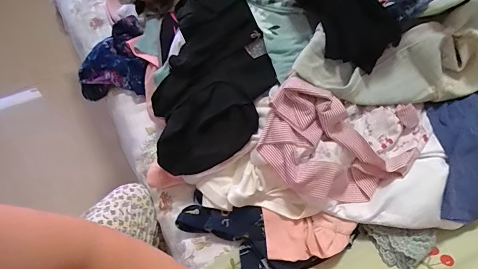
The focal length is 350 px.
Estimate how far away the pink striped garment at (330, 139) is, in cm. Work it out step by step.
Endpoints: (269, 101), (428, 139)
Actual size ≈ 24.8 cm
Apparent size = √((428 - 269)² + (139 - 101)²) = 163 px
Distance = focal length · actual size / apparent size = 350 · 24.8 / 163 = 53.3 cm
